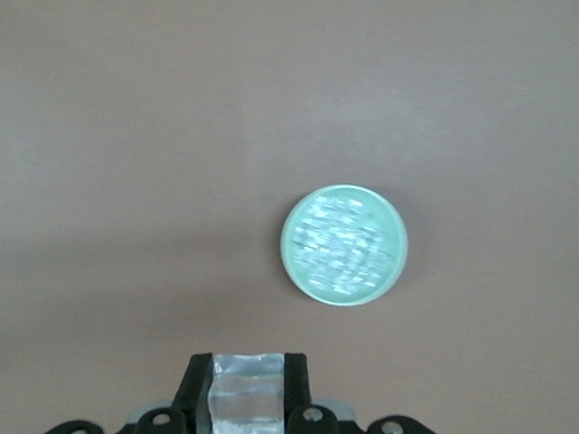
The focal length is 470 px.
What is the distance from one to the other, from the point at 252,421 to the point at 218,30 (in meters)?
0.501

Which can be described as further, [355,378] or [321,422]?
[355,378]

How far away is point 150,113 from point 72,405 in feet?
1.265

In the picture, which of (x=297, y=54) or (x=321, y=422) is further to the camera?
(x=297, y=54)

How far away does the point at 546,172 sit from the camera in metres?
0.565

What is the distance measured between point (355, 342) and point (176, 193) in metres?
0.288

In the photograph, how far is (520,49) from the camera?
55.1 centimetres

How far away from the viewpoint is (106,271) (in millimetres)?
571

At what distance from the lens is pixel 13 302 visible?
574mm

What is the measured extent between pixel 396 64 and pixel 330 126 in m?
0.107

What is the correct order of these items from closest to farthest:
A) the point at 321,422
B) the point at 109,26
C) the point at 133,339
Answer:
the point at 321,422 → the point at 109,26 → the point at 133,339

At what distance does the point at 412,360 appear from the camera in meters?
0.585

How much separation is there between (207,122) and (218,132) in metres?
0.017

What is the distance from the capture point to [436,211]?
1.865 feet

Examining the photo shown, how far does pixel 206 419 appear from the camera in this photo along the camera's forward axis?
139 millimetres

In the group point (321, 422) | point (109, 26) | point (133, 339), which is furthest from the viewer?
point (133, 339)

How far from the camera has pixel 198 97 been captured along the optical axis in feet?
1.813

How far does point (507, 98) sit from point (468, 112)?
5.0 cm

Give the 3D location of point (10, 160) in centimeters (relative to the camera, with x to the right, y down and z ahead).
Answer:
(-34.4, -7.0, 55.7)

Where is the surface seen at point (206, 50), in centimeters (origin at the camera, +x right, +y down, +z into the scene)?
(-9.9, -19.8, 54.8)

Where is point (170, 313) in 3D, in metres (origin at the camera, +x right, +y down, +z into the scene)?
(-0.148, 0.120, 0.577)

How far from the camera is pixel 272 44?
54.8 centimetres
